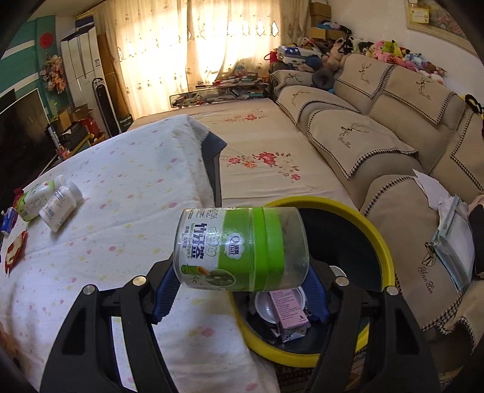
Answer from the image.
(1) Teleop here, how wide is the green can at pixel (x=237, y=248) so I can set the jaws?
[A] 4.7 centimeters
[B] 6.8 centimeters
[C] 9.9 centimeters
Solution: A
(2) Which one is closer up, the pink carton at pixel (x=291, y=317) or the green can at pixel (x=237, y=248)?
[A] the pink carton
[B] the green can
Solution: B
